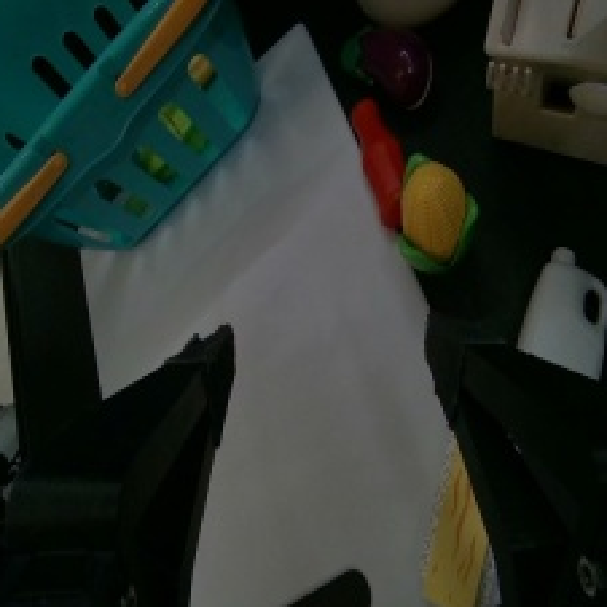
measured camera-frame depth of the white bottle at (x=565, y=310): 21.7 centimeters
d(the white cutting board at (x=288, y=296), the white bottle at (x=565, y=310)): 17.4 centimeters
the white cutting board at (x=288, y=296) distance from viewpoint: 30.8 centimeters
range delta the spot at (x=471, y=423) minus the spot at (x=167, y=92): -15.4 centimeters
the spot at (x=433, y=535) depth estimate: 21.9 centimeters
